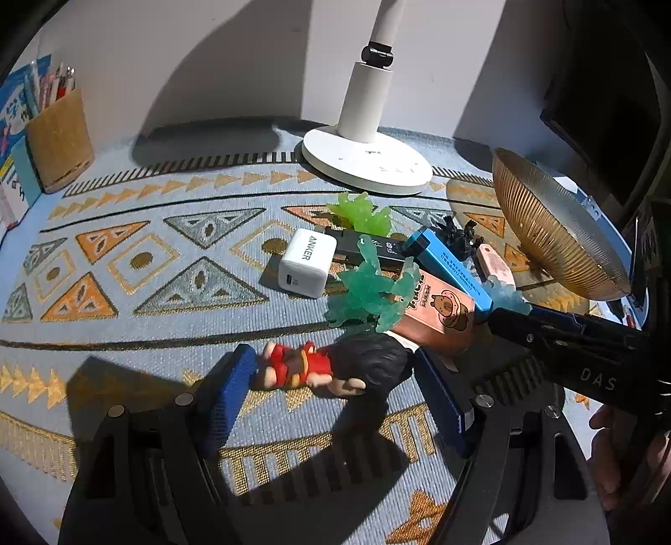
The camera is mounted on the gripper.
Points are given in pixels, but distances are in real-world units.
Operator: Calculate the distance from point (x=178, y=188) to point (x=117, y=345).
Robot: Around 153 mm, point to point.
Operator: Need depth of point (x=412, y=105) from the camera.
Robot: Somewhere near 318 mm.
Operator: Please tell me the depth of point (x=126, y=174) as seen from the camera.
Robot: About 202 mm from the camera.
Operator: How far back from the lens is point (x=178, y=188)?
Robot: It's roughly 196 mm from the lens.
